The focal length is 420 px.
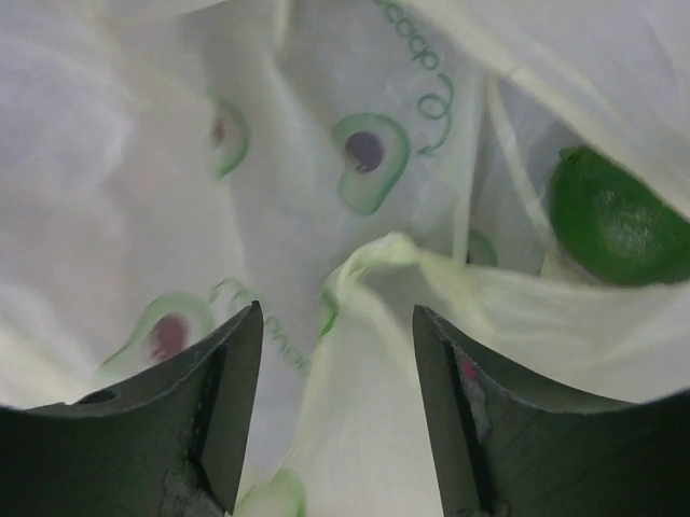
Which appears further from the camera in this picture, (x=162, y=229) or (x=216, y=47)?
(x=162, y=229)

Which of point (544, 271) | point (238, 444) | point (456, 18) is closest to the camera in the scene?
point (238, 444)

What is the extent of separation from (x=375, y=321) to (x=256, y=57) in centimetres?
15.8

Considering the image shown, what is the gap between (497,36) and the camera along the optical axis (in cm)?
21.4

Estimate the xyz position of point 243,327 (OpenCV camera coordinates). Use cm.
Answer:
(-3.0, 2.0, 12.5)

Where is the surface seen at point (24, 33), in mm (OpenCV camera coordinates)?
(-177, -126, 233)

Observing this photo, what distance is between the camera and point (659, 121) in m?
0.220

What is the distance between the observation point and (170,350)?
28.2 centimetres

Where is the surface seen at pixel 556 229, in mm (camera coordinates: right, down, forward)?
(119, -16, 233)

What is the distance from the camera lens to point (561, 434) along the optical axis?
52 mm

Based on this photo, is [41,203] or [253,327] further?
[41,203]

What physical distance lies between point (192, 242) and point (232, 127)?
7.5cm

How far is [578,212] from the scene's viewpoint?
0.219 m

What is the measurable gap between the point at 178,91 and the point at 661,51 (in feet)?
0.834

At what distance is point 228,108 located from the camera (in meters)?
0.236

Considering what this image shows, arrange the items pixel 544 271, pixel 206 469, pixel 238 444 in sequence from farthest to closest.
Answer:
pixel 544 271, pixel 238 444, pixel 206 469

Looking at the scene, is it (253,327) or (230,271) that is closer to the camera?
(253,327)

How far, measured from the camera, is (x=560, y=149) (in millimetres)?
229

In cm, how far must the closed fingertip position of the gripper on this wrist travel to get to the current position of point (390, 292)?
8.9

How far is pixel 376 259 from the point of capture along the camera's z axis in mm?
237

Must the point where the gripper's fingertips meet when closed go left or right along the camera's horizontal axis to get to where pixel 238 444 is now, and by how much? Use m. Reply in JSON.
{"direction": "left", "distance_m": 0.027}

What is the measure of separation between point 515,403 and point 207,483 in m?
0.066

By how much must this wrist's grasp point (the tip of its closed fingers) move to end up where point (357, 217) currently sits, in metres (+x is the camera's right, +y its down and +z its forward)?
(0.010, -0.046, 0.100)

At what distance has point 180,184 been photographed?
252 millimetres

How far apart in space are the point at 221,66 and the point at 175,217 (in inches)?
3.64

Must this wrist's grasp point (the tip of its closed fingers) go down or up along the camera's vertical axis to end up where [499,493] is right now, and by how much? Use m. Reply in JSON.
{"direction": "down", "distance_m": 0.020}

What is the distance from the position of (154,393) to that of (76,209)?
0.768ft
